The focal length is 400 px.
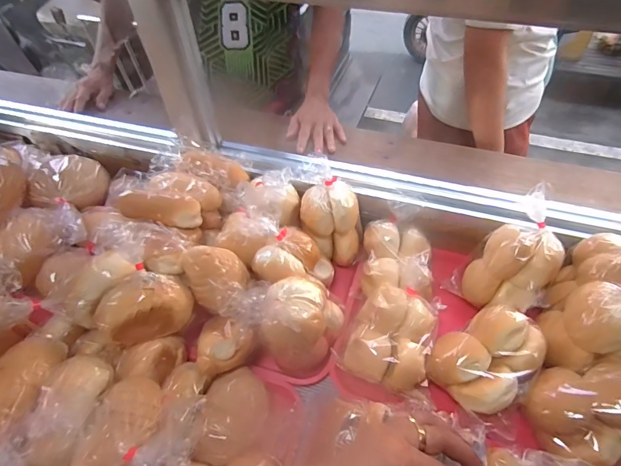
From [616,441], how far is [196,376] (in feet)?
1.730

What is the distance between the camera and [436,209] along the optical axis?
672mm

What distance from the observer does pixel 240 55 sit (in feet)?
3.129

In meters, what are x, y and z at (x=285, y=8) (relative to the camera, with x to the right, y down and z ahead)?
(-0.058, -0.512, 0.923)

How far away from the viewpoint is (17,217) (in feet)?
2.298

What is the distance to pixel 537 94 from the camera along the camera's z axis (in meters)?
0.994

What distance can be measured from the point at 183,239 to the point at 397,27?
2.308 meters

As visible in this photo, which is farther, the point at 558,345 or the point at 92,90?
the point at 92,90

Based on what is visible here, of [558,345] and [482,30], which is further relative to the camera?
[482,30]

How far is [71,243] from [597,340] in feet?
2.605

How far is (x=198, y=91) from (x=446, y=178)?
19.63 inches

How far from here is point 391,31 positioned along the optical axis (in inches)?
94.83

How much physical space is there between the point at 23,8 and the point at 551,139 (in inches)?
108.75

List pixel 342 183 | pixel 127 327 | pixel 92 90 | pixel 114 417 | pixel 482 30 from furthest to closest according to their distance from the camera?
pixel 92 90
pixel 482 30
pixel 342 183
pixel 127 327
pixel 114 417

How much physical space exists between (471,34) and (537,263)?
0.547 meters

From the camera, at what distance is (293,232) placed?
2.011 feet

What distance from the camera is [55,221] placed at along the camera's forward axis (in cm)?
64.8

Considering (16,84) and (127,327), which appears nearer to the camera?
(127,327)

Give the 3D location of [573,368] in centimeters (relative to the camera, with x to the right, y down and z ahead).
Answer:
(34.9, 18.0, 53.2)

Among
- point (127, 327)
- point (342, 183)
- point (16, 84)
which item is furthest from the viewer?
point (16, 84)

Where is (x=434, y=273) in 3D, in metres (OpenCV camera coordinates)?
(0.214, 0.070, 0.695)

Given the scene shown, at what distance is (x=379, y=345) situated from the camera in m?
0.559

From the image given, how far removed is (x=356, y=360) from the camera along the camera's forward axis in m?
0.572
